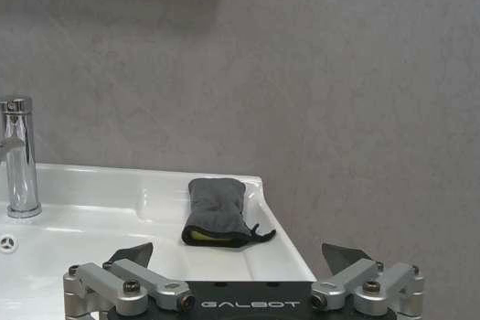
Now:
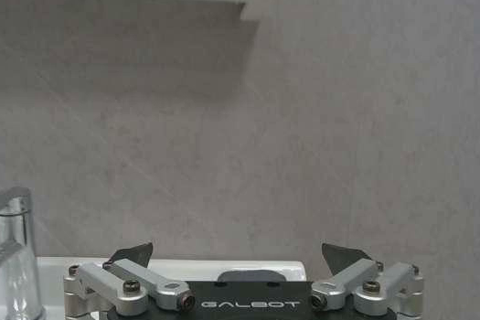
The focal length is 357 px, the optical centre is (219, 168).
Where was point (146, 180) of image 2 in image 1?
[130, 100]
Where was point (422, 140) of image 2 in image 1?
[366, 79]
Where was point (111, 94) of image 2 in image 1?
[101, 21]
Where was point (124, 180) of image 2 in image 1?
[111, 99]
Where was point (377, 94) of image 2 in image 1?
[329, 36]
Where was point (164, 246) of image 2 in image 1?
[142, 158]
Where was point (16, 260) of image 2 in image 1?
[18, 153]
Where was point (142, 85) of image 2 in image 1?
[128, 15]
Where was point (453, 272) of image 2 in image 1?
[387, 195]
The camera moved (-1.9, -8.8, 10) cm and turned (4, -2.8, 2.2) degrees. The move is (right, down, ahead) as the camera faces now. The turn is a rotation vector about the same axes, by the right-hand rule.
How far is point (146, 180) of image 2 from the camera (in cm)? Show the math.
In image 1: (130, 100)
Lens distortion: small
Corrected for the turn = (130, 100) rotated by (-4, 2.8, -2.2) degrees = (147, 129)
Parallax in y = 129 - 180 = -51 px
Pixels from centre = 129 - 168 = -39 px
Depth = (focal length · move down - pixels from centre · move ahead) / parallax = (357 · (-8.8) - (-39) · 10) / (-51) = (-3141.6 - (-390)) / (-51) = -2751.6 / (-51) = 54.0 cm
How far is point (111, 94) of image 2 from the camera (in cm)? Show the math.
In image 1: (101, 21)
Lens distortion: small
Corrected for the turn = (101, 21) rotated by (-4, 2.8, -2.2) degrees = (118, 55)
Parallax in y = 55 - 94 = -39 px
Pixels from centre = 55 - 168 = -113 px
Depth = (focal length · move down - pixels from centre · move ahead) / parallax = (357 · (-8.8) - (-113) · 10) / (-39) = (-3141.6 - (-1130)) / (-39) = -2011.6 / (-39) = 51.6 cm
